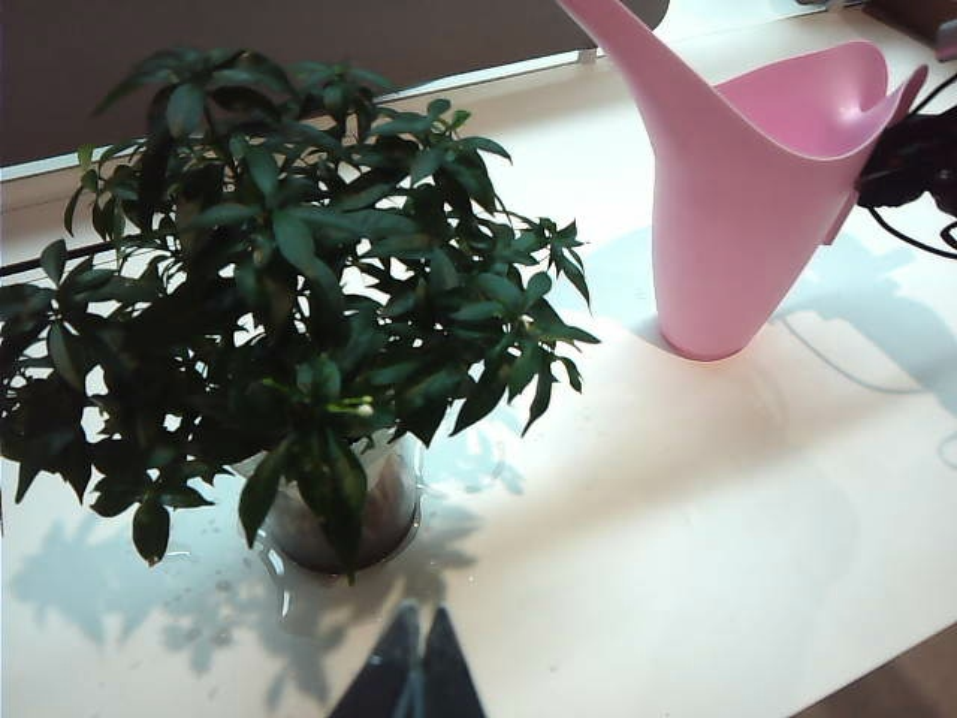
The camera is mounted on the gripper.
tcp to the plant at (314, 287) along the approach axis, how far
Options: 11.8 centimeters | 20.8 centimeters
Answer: 11.8 centimeters
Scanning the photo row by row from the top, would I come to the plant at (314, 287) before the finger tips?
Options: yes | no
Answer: yes
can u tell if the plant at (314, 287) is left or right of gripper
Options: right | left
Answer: left
